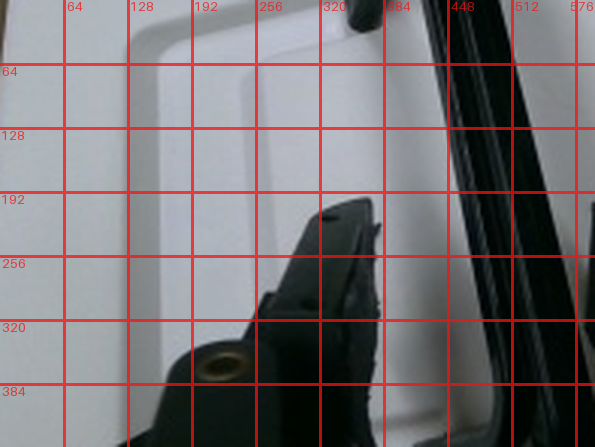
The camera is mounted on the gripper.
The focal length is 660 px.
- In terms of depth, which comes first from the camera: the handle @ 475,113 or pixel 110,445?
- the handle @ 475,113
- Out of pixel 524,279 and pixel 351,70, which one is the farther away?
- pixel 351,70
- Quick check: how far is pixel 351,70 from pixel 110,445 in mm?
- 87 mm
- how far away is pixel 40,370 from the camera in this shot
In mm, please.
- 141 mm
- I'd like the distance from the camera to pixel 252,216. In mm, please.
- 142 mm
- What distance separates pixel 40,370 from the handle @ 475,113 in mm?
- 100 mm
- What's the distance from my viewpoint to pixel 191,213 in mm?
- 148 mm
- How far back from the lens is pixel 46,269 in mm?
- 148 mm
